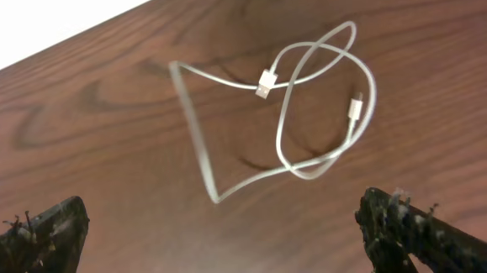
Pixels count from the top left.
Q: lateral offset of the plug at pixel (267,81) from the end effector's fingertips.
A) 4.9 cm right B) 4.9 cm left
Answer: A
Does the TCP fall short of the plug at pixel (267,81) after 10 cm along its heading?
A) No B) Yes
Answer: B
